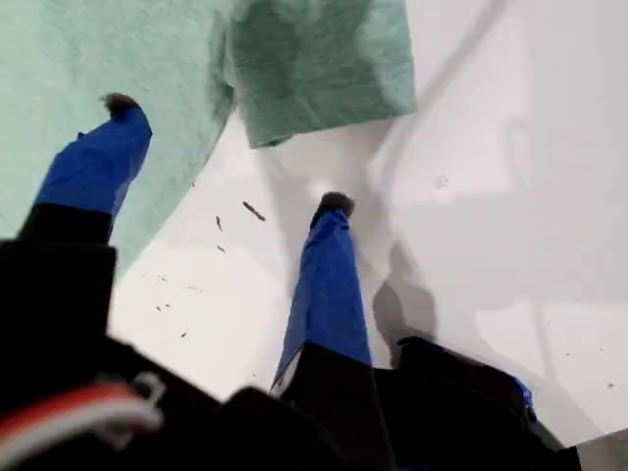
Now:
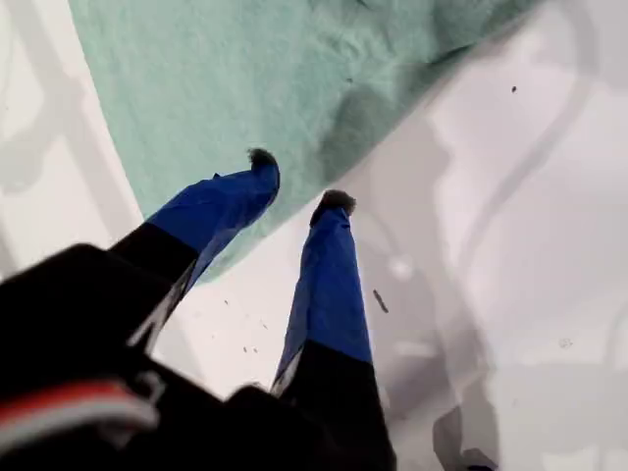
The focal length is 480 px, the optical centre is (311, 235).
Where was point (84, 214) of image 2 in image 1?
out of view
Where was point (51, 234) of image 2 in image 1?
out of view
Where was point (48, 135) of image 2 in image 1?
out of view
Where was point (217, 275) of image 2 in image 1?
hidden
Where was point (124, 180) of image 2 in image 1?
out of view
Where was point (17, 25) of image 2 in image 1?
out of view
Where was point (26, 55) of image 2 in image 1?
out of view
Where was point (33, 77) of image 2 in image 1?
out of view
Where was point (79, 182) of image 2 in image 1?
out of view
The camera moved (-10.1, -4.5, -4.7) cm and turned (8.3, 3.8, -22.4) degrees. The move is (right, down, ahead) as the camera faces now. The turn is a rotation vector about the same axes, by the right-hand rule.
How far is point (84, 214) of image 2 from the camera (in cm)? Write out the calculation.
Same point in image 1: out of view, so can't triangulate
Depth ≈ 40.6 cm
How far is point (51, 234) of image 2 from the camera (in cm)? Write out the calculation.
Same point in image 1: out of view, so can't triangulate
Depth ≈ 43.1 cm
